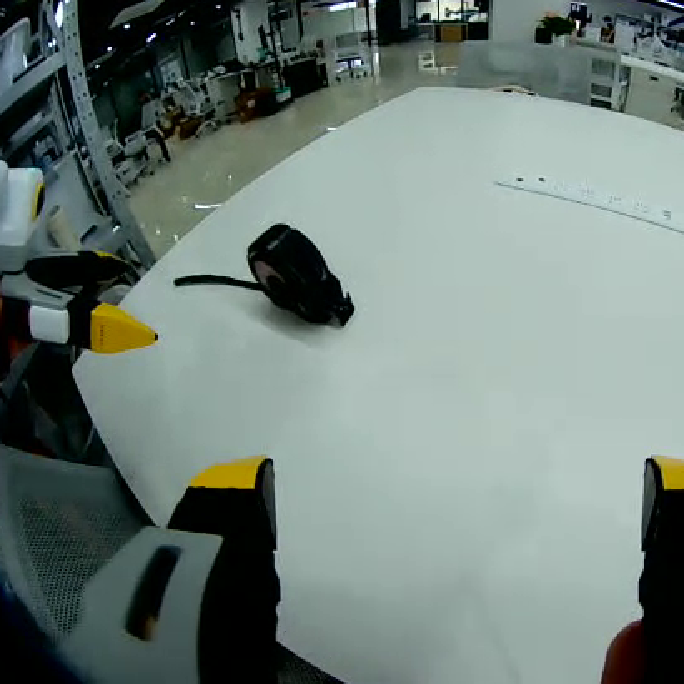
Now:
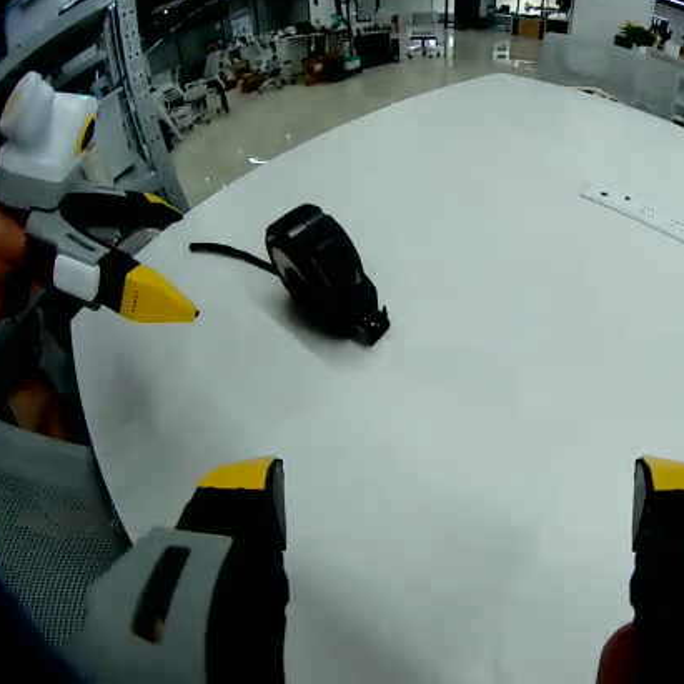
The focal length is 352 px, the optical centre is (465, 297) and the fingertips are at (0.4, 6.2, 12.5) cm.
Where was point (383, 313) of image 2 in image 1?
[348, 299]
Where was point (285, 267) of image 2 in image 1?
[267, 276]
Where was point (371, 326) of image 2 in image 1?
[339, 310]
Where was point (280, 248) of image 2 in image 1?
[262, 260]
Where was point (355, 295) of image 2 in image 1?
[324, 288]
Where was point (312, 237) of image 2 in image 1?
[285, 247]
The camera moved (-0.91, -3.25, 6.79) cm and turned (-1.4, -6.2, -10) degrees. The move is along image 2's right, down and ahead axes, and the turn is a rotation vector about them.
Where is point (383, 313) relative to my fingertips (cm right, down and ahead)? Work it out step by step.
In image 1: (348, 299)
Lens distortion: small
Without the rotation = (348, 299) rotated by (1.4, 6.2, 10) degrees = (391, 274)
Parallax in y = 274 − 313 = -39 px
Pixels from centre = 274 − 297 = -23 px
Depth = (focal length × move down − pixels from centre × move ahead) ÷ parallax = (352 × (-3.25) − (-23) × 6.79) ÷ (-39) = (-1144 − (-156.17)) ÷ (-39) = -987.83 ÷ (-39) = 25.3 cm
Right of the camera = (x − centre x) × depth ÷ focal length = (383 − 465) × 25.3 ÷ 352 = -5.9 cm
Down from the camera = (y − centre y) × depth ÷ focal length = (313 − 297) × 25.3 ÷ 352 = 1.2 cm
From the fingertips = (right, down, depth) − fingertips = (-5.9, 1.2, 25.3) − (0.4, 6.2, 12.5) = (-6.3, -5.0, 12.8) cm
Between the fingers? no
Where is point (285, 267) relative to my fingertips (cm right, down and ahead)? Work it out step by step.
In image 1: (267, 276)
Lens distortion: too large to triangulate
Depth by eye ≈ 23.6 cm
Right of the camera ≈ -13.3 cm
Down from the camera ≈ -2.2 cm
From the fingertips = (right, down, depth) − fingertips = (-13.3, -2.2, 23.6) − (0.4, 6.2, 12.5) = (-13.7, -8.4, 11.1) cm
Between the fingers? no
